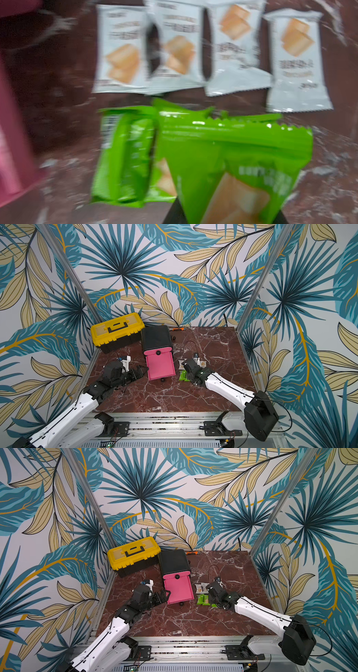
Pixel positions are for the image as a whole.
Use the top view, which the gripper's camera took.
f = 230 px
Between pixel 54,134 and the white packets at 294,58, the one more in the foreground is the white packets at 294,58.
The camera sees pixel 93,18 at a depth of 0.228 m.
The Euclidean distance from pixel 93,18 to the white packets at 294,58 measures 0.191 m.
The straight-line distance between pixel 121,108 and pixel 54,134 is 0.065 m.
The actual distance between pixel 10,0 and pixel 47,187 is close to 0.146 m.
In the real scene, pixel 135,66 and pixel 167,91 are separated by 0.033 m, point to point.
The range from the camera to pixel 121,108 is 0.202 m.
